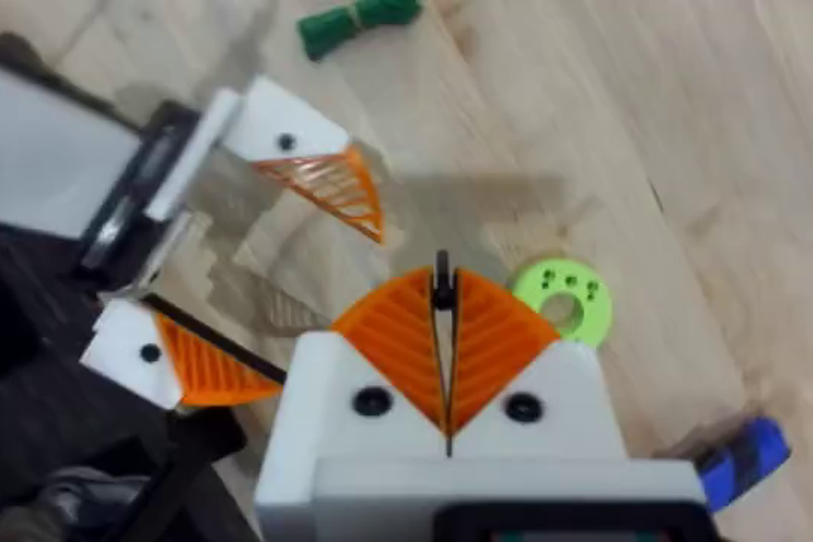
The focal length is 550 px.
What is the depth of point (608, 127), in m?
0.46
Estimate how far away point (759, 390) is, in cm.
50.5
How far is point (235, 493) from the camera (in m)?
0.49
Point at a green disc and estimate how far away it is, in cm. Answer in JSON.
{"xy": [556, 279], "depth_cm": 45.5}
